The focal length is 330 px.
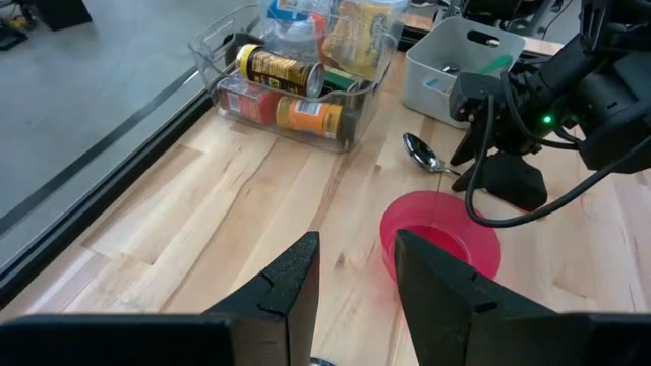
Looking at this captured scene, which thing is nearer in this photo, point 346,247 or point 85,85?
point 346,247

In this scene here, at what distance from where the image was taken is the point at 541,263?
360 mm

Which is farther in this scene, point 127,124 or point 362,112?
point 127,124

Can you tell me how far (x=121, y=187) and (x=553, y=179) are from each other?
22.09 inches

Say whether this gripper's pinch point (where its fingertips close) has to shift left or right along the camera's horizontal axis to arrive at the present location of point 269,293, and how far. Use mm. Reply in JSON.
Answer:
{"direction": "left", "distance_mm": 22}

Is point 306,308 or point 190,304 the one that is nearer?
point 306,308

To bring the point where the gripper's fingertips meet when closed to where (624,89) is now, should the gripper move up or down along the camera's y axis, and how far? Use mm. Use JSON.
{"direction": "up", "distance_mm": 92}

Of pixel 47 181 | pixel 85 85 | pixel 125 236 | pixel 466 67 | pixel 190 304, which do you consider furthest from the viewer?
pixel 85 85

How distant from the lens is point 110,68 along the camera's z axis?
2.17 meters

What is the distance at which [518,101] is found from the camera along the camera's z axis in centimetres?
32.3

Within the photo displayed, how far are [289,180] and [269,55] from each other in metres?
0.17

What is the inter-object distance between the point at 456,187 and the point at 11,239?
68.36 inches

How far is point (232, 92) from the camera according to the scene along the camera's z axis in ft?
1.53

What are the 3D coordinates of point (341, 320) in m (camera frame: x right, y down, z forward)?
(0.012, 0.128, 0.314)

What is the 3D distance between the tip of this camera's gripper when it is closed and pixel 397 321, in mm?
240

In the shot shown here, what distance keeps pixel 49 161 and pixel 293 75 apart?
179.6 centimetres

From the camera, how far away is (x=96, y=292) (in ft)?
1.06

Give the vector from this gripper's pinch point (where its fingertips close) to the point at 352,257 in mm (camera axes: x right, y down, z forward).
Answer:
(16, 58, 248)

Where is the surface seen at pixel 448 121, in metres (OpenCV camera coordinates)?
(0.182, -0.099, 0.501)

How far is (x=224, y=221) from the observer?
38.2 centimetres

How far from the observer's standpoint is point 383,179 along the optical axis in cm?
43.2

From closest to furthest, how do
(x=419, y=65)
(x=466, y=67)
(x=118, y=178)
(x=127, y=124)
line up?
(x=118, y=178) → (x=419, y=65) → (x=466, y=67) → (x=127, y=124)

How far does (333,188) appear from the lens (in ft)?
1.37

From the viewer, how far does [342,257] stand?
1.172 ft

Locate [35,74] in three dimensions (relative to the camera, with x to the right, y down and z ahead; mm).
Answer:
(-1876, -714, 2087)

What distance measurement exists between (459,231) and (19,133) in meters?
2.27

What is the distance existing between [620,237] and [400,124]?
30.8 centimetres
